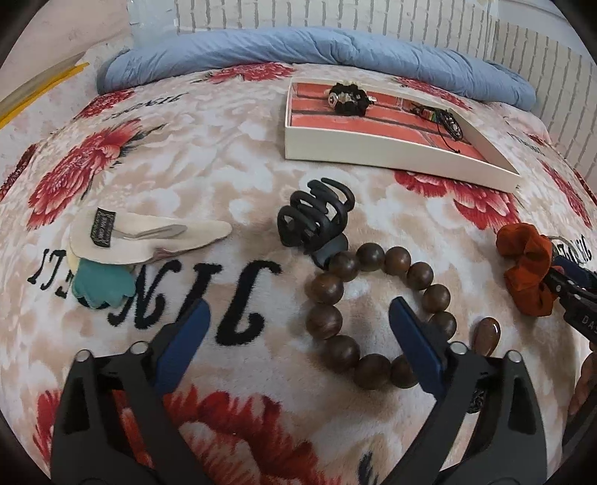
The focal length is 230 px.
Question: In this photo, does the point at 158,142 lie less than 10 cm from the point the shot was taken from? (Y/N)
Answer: N

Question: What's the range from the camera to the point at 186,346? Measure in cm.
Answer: 7.9 cm

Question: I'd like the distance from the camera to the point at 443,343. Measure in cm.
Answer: 6.7 cm

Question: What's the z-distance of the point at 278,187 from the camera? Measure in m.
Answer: 0.191 m

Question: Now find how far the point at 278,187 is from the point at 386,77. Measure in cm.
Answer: 67.9 cm

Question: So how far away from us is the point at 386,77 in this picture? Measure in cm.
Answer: 57.2 cm

